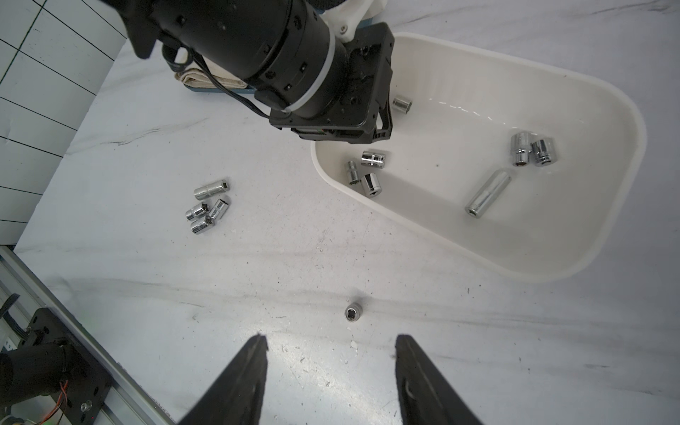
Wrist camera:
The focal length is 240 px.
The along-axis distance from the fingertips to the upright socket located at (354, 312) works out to 11.3 centimetres.
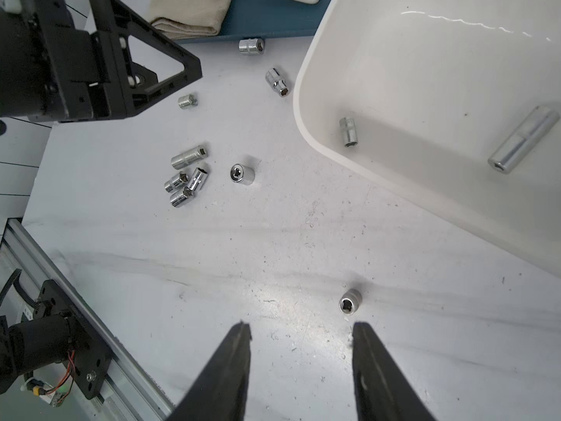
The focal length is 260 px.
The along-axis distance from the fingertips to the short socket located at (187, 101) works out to 29.2 centimetres.
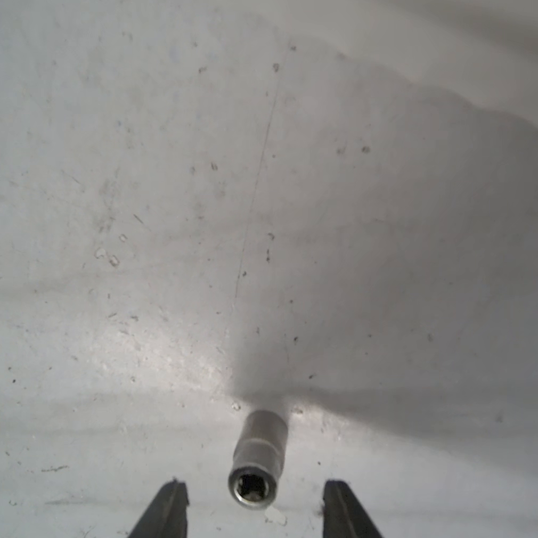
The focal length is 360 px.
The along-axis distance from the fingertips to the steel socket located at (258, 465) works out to 0.7 centimetres.
